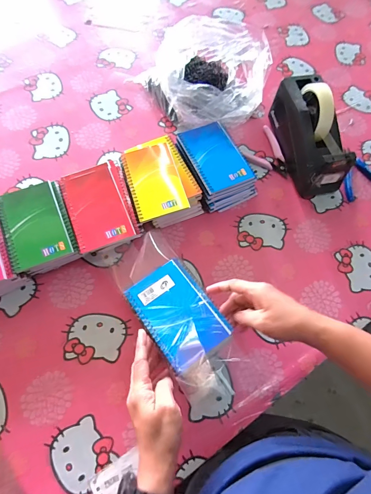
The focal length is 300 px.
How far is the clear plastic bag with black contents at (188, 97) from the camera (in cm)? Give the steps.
Edges: (132, 79), (266, 79)
Real span ≈ 25.7 cm
Span in the image = 266 - 132 = 134 px
Depth = focal length * real span / span in the image = 300 * 25.7 / 134 = 57.5 cm
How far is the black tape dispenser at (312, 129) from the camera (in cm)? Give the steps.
Edges: (289, 76), (333, 192)
Real span ≈ 22.2 cm
Span in the image = sqrt((333 - 289)^2 + (192 - 76)^2) = 124 px
Depth = focal length * real span / span in the image = 300 * 22.2 / 124 = 53.7 cm
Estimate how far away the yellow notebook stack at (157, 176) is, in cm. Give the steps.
Edges: (147, 141), (176, 223)
Real span ≈ 14.8 cm
Span in the image = sqrt((176 - 147)^2 + (223 - 141)^2) = 87 px
Depth = focal length * real span / span in the image = 300 * 14.8 / 87 = 51.0 cm
